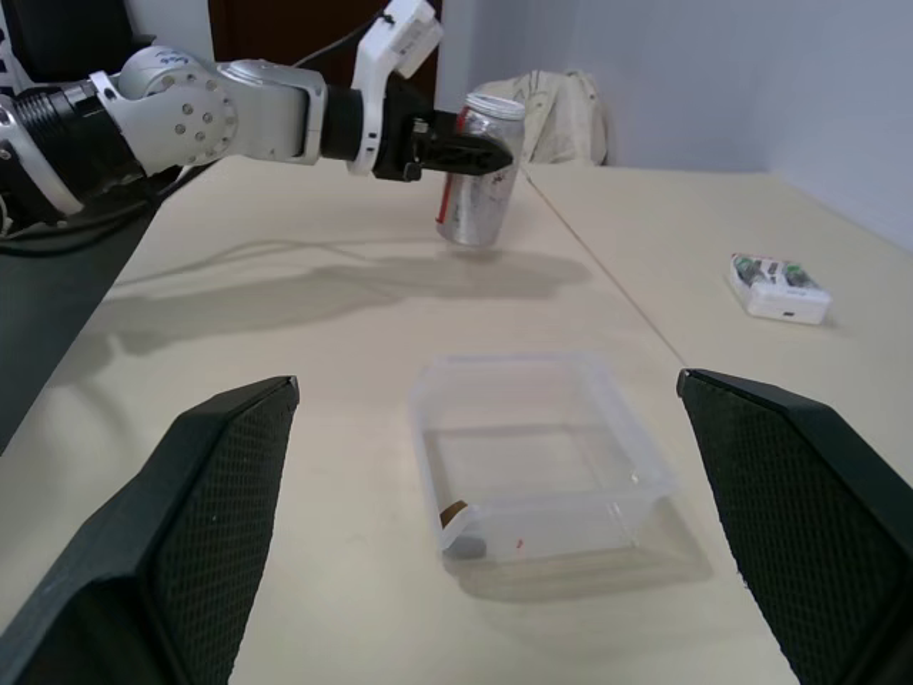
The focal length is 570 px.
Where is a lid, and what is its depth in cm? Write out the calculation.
Position in the image: (500, 107)
Edge pixels: (466, 100), (523, 113)
Span in the image = √((523 - 466)² + (113 - 100)²) = 58 px
True span ≈ 4.5 cm
Depth = focal length × true span / span in the image = 570 × 4.5 / 58 = 44.2 cm
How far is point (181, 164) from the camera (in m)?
0.345
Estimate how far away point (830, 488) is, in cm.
6.5
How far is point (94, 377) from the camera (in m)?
0.331
